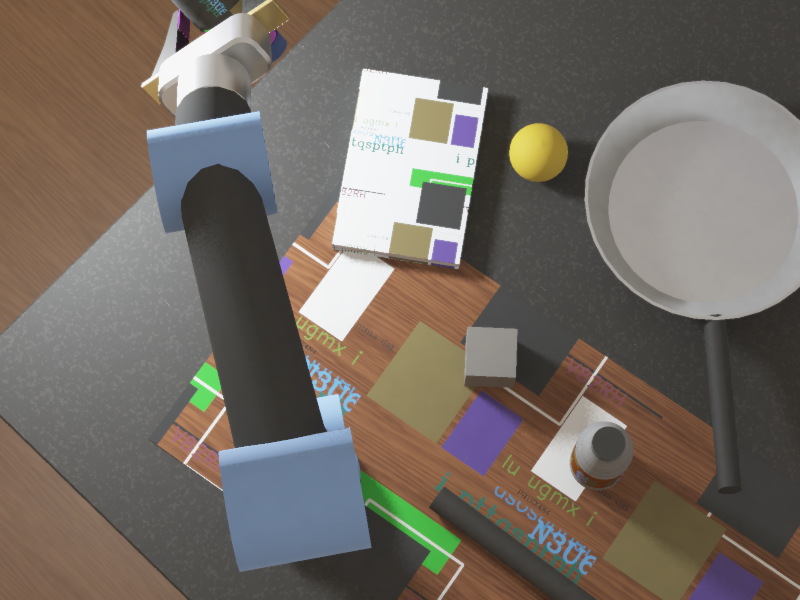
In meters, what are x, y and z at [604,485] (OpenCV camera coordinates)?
(0.191, 0.173, 1.863)

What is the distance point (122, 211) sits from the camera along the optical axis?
9.234 feet

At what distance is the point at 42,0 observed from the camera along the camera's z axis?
9.492 ft

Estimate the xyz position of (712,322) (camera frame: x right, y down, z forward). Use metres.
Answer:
(0.295, 0.021, 1.888)

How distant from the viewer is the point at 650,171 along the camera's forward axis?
1.967m

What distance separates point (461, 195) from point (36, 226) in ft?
3.401

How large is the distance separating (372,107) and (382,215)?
0.365 feet

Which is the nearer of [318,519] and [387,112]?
[318,519]

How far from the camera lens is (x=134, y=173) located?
9.280 feet

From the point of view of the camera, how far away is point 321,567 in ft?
6.150

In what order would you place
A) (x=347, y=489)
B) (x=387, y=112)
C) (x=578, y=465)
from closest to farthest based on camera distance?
1. (x=347, y=489)
2. (x=578, y=465)
3. (x=387, y=112)

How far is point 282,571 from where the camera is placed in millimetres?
1873

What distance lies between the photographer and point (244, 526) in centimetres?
123.0

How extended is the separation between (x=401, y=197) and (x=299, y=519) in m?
0.751

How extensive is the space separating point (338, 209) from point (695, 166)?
1.162 feet

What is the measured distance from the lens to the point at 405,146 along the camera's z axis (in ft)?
6.416

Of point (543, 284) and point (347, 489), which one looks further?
point (543, 284)
